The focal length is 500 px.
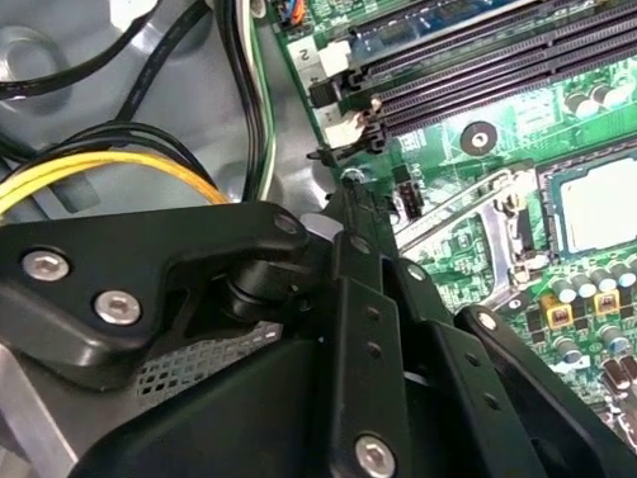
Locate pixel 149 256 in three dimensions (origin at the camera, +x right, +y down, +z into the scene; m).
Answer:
(-0.028, 0.003, 0.084)

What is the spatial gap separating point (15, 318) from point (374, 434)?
0.169ft

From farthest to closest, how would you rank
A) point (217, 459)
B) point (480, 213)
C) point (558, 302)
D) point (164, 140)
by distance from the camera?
point (558, 302)
point (480, 213)
point (164, 140)
point (217, 459)

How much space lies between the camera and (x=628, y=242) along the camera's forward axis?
0.183m

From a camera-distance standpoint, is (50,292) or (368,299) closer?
(50,292)

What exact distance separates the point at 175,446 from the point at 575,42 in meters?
0.147

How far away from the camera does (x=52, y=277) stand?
0.235 feet

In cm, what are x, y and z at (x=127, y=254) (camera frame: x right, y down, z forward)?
(-3.1, 0.3, 8.3)

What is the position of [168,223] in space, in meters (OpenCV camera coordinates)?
(-0.028, -0.003, 0.095)

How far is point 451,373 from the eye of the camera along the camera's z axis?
9.0 centimetres

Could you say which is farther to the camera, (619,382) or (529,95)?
(619,382)

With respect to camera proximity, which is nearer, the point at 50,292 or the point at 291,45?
the point at 50,292

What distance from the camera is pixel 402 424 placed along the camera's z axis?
0.236 feet

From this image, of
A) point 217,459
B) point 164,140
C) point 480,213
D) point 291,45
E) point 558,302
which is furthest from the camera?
point 558,302

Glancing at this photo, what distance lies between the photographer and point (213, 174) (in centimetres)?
18.2

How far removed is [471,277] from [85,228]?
0.493ft

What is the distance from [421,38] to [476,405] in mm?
82

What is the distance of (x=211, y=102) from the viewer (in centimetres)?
16.7

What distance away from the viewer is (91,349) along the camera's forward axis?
6.7 cm

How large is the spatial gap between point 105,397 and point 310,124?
0.119 metres

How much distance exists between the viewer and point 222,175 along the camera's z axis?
0.181m

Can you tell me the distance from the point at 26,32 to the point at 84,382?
0.133 metres

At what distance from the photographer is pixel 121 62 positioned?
16.0 centimetres
